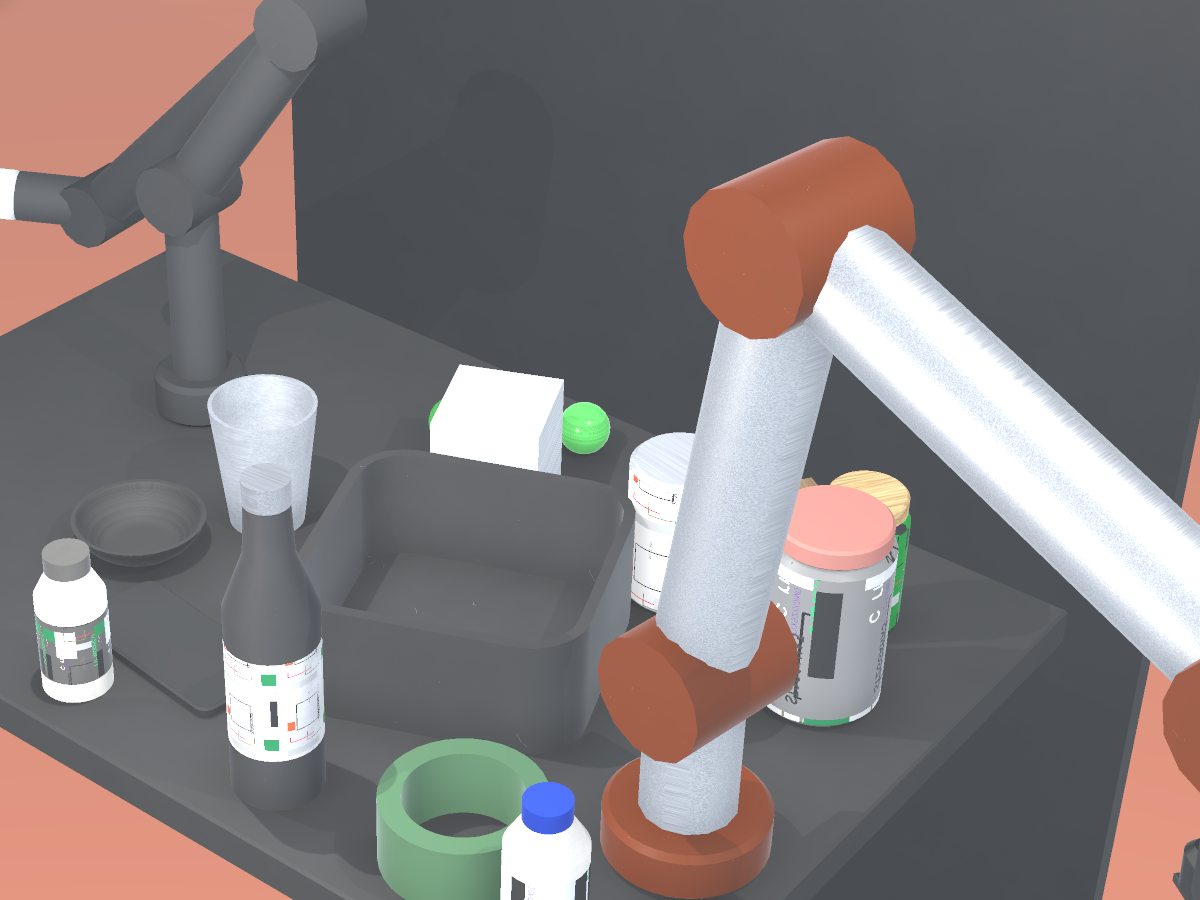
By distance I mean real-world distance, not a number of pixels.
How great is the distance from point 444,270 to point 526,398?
0.426 metres

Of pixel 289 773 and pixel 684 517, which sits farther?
pixel 289 773

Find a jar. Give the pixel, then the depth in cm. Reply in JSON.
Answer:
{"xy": [836, 602], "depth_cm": 157.2}

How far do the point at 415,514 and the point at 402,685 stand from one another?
0.194 metres

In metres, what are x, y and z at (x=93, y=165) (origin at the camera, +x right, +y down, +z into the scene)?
(-0.748, -0.420, 3.661)

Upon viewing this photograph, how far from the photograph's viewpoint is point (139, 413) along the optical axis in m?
1.921

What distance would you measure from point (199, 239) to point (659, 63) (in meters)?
0.391

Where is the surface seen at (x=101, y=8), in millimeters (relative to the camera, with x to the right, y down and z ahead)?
(-832, -737, 4137)

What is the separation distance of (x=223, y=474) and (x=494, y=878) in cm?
43.7

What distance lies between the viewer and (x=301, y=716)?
4.964 feet

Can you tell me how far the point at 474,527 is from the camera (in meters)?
1.750

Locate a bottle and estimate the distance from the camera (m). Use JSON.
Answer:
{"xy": [273, 654], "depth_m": 1.479}

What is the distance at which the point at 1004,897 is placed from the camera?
2115mm

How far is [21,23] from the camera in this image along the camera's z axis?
4.074m

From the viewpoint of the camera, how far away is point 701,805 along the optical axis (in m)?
1.479

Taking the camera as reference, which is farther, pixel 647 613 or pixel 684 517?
pixel 647 613

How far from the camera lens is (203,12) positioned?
4.139 metres

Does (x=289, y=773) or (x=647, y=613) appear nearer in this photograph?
(x=289, y=773)

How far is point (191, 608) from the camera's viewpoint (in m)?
1.703
